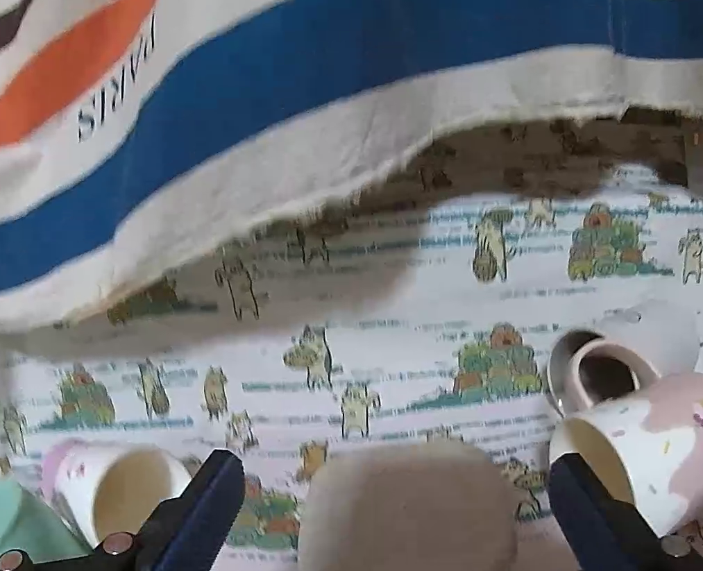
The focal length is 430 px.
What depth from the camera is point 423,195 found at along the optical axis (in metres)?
0.35

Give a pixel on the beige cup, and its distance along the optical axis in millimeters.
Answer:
(407,560), 99 millimeters

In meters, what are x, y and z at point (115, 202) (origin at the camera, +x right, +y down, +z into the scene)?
(-0.156, -0.058, 0.249)

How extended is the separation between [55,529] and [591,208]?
16.41 inches

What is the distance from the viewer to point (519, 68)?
23.2cm

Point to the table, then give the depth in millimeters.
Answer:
(604, 286), 310 millimeters

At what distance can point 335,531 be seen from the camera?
0.364 ft

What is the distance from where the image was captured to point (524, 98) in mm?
239

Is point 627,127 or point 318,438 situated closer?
point 318,438

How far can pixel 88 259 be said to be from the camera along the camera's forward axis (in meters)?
0.26

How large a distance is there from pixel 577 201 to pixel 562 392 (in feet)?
0.49

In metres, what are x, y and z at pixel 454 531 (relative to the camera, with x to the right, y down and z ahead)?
(0.028, 0.069, 0.104)

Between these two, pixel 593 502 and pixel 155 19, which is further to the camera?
pixel 155 19

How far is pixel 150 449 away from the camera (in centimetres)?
21.3

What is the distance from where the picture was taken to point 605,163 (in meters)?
0.38

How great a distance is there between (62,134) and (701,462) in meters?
0.47

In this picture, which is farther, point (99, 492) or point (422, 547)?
point (99, 492)

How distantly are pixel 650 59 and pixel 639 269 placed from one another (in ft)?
0.65

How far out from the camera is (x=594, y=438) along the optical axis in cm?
16.2
